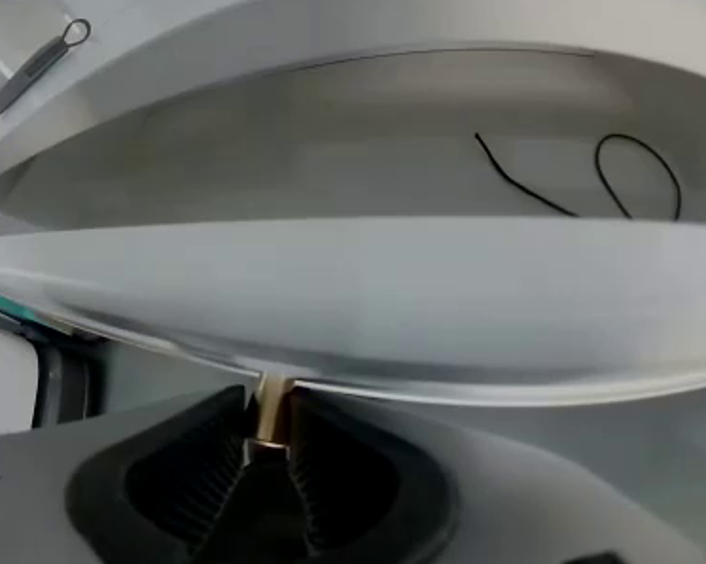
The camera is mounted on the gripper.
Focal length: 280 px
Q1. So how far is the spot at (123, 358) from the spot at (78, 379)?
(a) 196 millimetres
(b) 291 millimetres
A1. (a) 196 millimetres

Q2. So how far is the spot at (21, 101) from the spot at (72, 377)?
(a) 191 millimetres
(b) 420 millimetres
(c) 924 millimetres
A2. (c) 924 millimetres

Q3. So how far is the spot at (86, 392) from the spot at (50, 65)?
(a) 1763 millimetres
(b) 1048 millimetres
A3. (b) 1048 millimetres

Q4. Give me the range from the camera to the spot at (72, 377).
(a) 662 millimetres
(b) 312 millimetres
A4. (a) 662 millimetres

